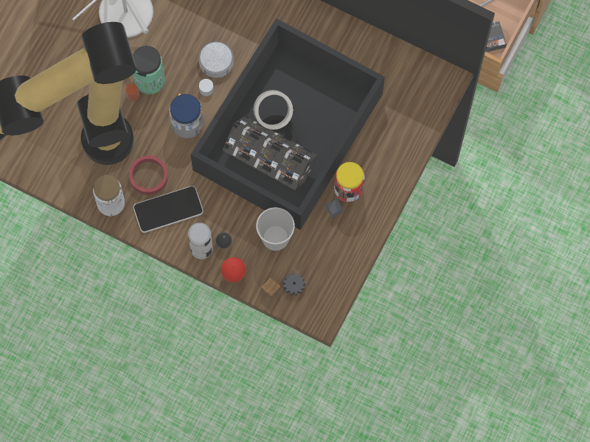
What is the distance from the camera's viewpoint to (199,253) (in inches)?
191.81

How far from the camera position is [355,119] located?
490.3 cm

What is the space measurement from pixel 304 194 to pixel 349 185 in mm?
151

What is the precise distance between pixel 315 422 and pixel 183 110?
106.9cm

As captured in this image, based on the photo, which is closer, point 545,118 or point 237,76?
point 237,76

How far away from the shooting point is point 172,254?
4.93m

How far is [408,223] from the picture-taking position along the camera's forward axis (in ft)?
18.72

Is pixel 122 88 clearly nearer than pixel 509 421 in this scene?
Yes

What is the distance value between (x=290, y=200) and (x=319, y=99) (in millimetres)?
267

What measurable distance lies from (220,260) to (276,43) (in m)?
0.56

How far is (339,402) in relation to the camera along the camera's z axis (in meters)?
5.56

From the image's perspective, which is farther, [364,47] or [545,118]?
[545,118]

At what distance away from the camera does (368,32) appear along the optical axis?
5096mm

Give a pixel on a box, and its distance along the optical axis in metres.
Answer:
(269,152), 4.895 metres

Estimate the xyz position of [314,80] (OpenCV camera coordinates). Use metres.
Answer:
(0.048, -0.343, 5.056)

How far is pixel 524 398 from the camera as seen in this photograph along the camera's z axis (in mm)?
5566

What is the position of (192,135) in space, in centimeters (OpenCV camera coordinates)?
(-24.7, -20.6, 500.1)

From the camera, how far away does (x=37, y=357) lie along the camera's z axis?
559.3 centimetres
